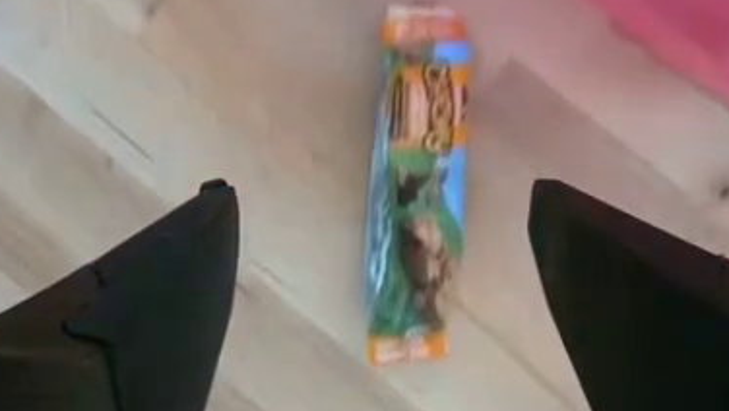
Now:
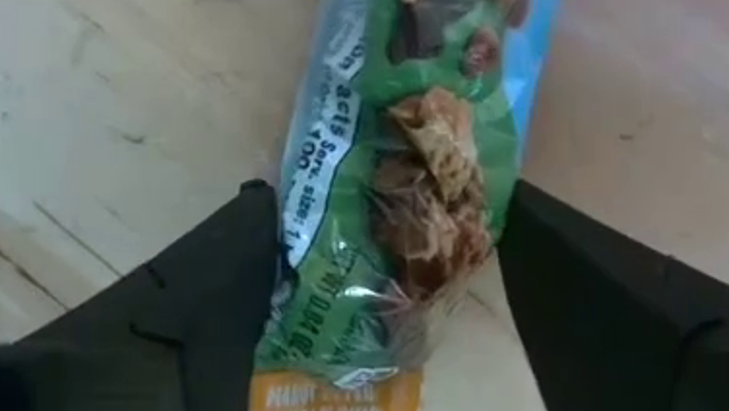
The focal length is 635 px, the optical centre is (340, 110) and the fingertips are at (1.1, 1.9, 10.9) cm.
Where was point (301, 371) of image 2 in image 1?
[389, 334]
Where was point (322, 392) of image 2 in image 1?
[401, 343]
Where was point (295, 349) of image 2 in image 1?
[384, 324]
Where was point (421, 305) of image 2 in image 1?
[431, 297]
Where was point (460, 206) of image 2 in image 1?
[440, 255]
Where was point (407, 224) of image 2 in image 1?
[419, 267]
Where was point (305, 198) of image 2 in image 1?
[377, 263]
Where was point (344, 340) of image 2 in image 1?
[402, 317]
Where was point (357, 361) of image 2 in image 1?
[410, 325]
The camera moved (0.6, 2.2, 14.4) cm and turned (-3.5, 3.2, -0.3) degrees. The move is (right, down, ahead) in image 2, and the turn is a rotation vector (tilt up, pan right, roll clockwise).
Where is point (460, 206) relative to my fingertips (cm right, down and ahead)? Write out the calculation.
In image 1: (440, 255)
Lens distortion: small
With the camera's turn undone = (440, 255) rotated by (3.5, -3.2, 0.3) degrees = (402, 214)
Shift in x = 402 - 460 = -58 px
Pixels from centre = 402 - 340 = 62 px
Depth = (focal length × move right - pixels from centre × move ahead) / shift = (635 × 0.6 - 62 × 14.4) / (-58) = (381 - 892.8) / (-58) = -511.8 / (-58) = 8.8 cm
Right of the camera = (x - centre x) × depth / focal length = (460 - 340) × 8.8 / 635 = 1.7 cm
Down from the camera = (y - centre y) × depth / focal length = (206 - 110) × 8.8 / 635 = 1.3 cm
From the fingertips = (right, down, depth) - fingertips = (1.7, 1.3, 8.8) - (1.1, 1.9, 10.9) = (0.6, -0.6, -2.1) cm
Between the fingers? maybe
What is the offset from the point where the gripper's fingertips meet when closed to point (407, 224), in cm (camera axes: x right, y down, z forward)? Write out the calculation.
In image 1: (419, 267)
Lens distortion: small, but the shift is too small to rely on once the turn is undone
Estimated depth ≈ 8.8 cm
Right of the camera = (x - centre x) × depth / focal length = (407 - 340) × 8.8 / 635 = 0.9 cm
Down from the camera = (y - centre y) × depth / focal length = (224 - 110) × 8.8 / 635 = 1.6 cm
From the fingertips = (right, down, depth) - fingertips = (0.9, 1.6, 8.8) - (1.1, 1.9, 10.9) = (-0.2, -0.3, -2.1) cm
Between the fingers? yes
